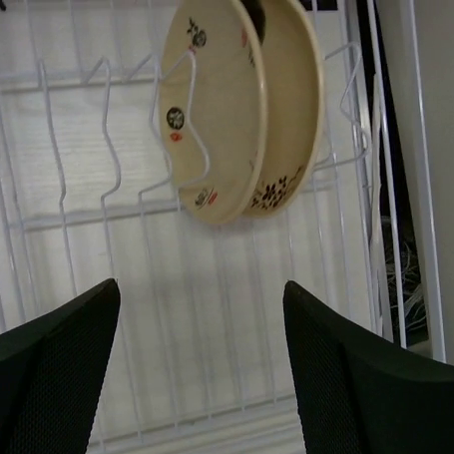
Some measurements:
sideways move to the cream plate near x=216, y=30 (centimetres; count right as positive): 0.4
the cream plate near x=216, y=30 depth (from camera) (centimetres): 24.8
